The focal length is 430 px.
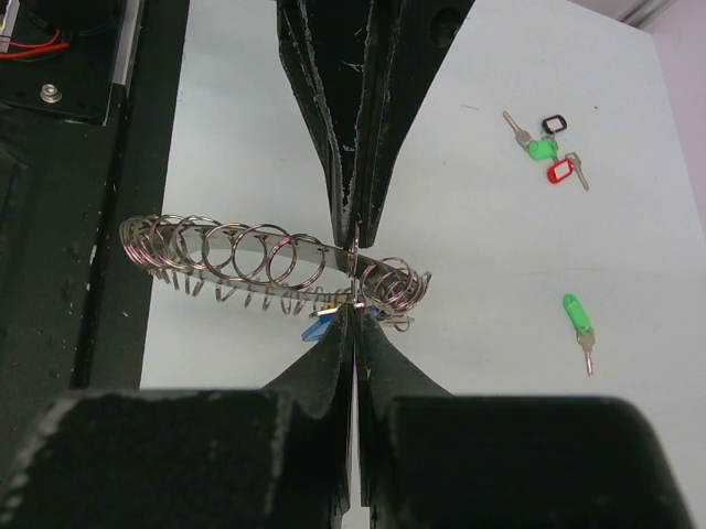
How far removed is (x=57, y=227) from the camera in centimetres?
31.2

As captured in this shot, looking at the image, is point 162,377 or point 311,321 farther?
point 311,321

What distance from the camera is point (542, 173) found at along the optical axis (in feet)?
1.696

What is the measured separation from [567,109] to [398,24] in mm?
555

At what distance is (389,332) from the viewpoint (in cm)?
38.8

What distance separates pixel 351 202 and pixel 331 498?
0.308 ft

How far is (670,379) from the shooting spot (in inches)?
19.75

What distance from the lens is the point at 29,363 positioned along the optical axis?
28.5cm

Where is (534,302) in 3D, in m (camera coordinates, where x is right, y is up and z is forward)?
(0.188, -0.038, 0.459)

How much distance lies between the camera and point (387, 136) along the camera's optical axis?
0.418 ft

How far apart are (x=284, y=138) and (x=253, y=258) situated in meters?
0.123

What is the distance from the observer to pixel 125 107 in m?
0.358

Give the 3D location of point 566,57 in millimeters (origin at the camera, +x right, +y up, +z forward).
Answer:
(290, 292, 595)

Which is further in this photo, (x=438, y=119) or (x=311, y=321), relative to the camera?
(x=438, y=119)

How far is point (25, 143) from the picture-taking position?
0.319 metres

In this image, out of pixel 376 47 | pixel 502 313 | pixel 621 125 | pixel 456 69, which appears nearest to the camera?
pixel 376 47

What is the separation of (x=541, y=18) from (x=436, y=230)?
15.60 inches
